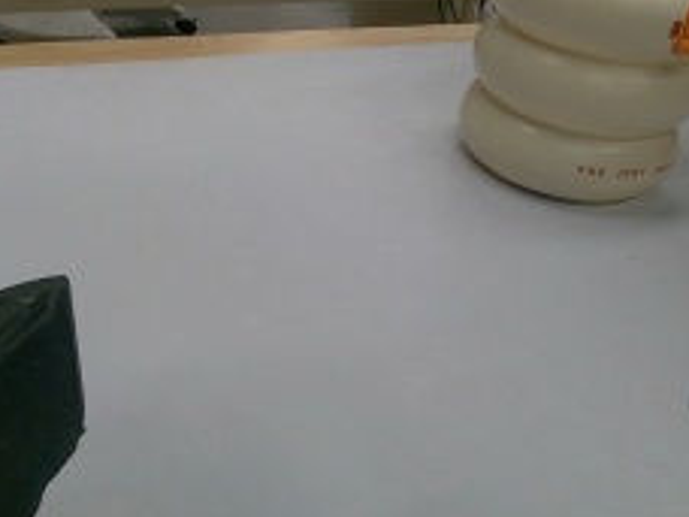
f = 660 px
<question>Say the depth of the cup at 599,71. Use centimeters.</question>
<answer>26.3 cm</answer>
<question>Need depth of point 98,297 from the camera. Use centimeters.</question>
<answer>21.7 cm</answer>
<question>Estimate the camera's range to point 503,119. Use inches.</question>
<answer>11.6 in</answer>
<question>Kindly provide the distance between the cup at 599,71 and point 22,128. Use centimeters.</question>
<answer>25.6 cm</answer>
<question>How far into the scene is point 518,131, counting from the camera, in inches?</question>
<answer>11.4 in</answer>
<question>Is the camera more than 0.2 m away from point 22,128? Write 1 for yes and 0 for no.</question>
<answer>1</answer>
